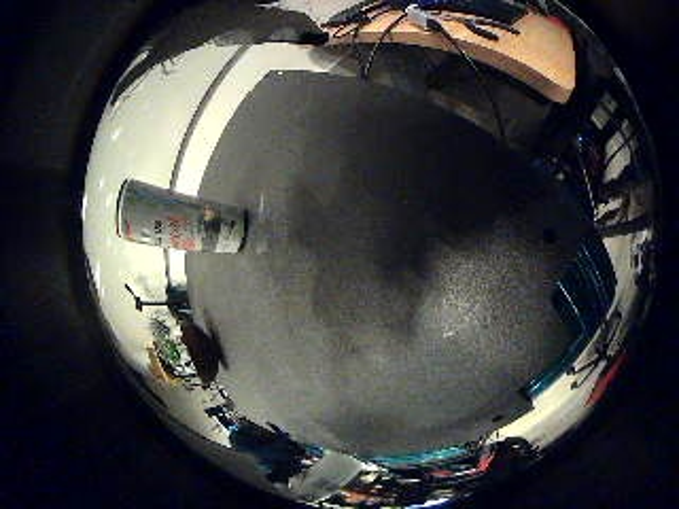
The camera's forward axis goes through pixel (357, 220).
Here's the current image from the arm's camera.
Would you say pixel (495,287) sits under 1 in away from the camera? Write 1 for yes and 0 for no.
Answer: 0
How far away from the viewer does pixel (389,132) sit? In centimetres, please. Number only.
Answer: 10.2
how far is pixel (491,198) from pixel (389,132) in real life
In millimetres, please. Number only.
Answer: 75
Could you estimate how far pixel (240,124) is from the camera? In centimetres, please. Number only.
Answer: 29.0
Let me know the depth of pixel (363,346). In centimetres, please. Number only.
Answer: 8.8
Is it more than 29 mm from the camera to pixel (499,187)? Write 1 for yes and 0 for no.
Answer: 1
